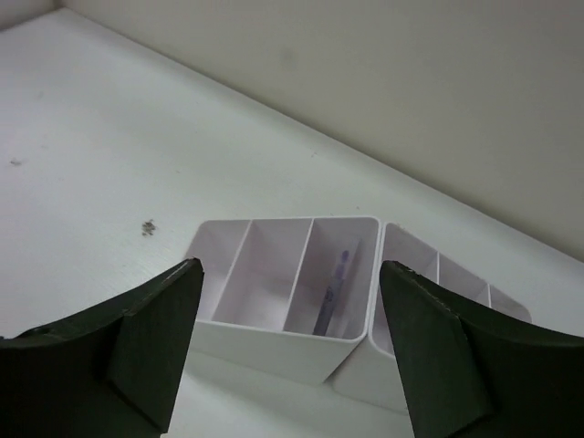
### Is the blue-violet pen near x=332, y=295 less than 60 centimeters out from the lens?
Yep

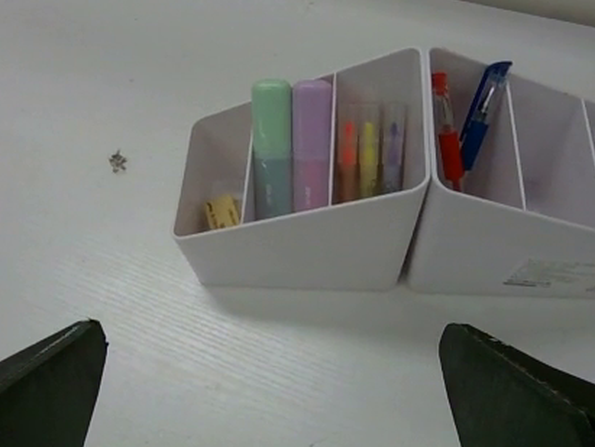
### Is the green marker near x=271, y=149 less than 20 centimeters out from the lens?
Nope

